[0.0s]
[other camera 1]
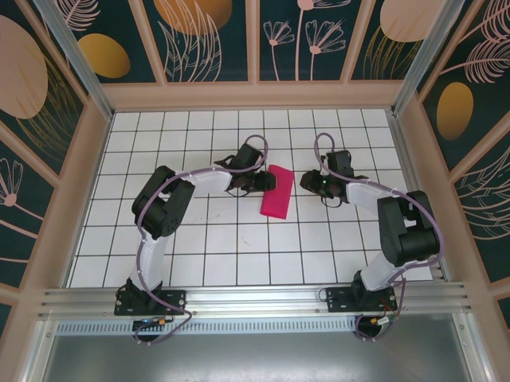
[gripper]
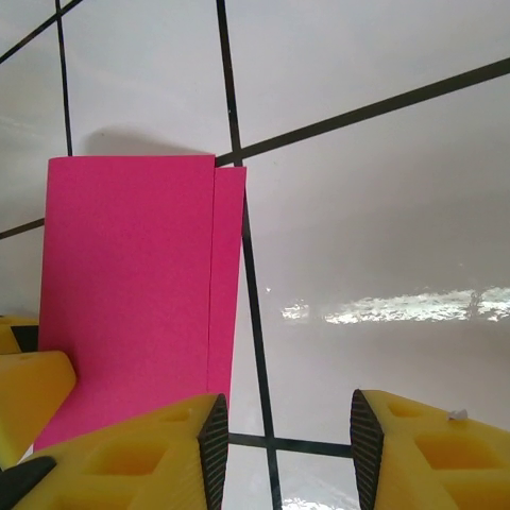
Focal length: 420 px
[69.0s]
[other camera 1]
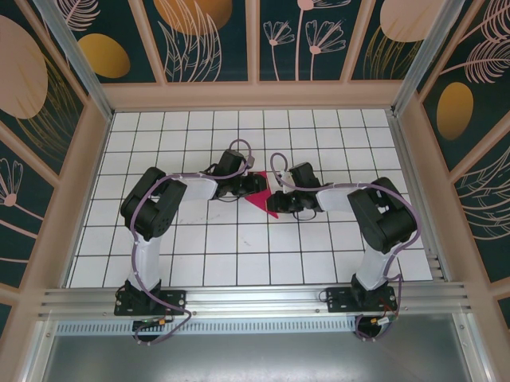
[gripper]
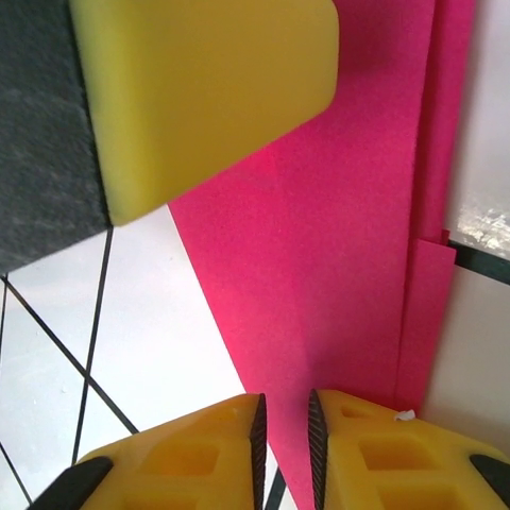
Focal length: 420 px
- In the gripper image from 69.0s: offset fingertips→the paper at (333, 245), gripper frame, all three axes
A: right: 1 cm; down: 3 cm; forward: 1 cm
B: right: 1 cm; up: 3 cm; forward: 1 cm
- B
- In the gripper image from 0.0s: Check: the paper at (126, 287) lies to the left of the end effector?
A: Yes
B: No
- A
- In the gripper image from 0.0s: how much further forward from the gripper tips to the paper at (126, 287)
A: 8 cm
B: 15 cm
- A
